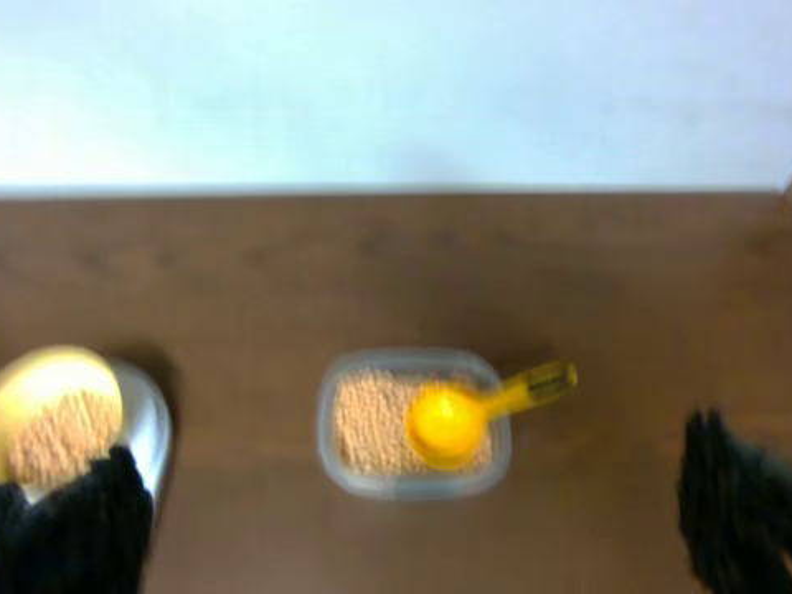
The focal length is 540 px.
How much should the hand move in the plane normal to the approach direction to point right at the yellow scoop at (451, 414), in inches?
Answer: Move the gripper 1.8 in to the right and 8.5 in down.
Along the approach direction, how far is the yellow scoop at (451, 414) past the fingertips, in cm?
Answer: 30.5 cm.
